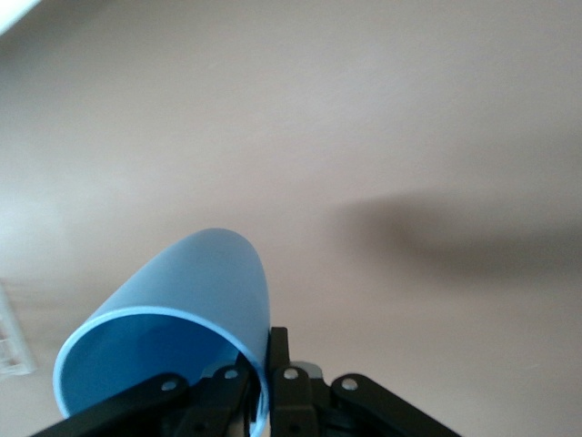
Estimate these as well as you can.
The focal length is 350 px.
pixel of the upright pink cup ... Upright pink cup not found.
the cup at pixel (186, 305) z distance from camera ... 11.4cm.
